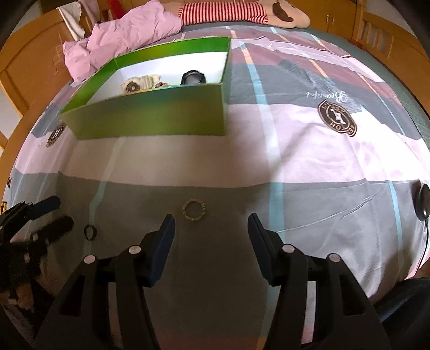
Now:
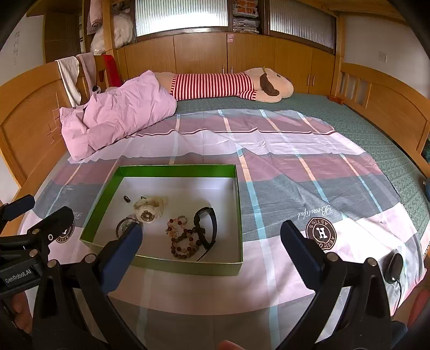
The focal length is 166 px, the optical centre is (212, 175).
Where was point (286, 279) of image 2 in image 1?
[294, 149]
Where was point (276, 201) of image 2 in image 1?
[281, 79]
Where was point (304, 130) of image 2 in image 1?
[317, 47]
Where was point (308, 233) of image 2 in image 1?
[321, 111]
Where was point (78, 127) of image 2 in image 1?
[81, 53]
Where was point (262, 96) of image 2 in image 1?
[275, 21]
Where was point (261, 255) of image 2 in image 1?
[258, 119]
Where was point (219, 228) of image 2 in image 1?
hidden
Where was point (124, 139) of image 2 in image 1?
hidden
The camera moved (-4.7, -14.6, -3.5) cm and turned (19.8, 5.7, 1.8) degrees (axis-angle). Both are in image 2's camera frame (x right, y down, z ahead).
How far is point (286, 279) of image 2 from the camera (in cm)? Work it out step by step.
In image 1: (294, 149)
Lens distortion: too large to triangulate
Estimated depth ≈ 22.3 cm
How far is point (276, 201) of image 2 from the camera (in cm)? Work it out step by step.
In image 1: (281, 79)
Lens distortion: too large to triangulate
Estimated depth ≈ 35.5 cm
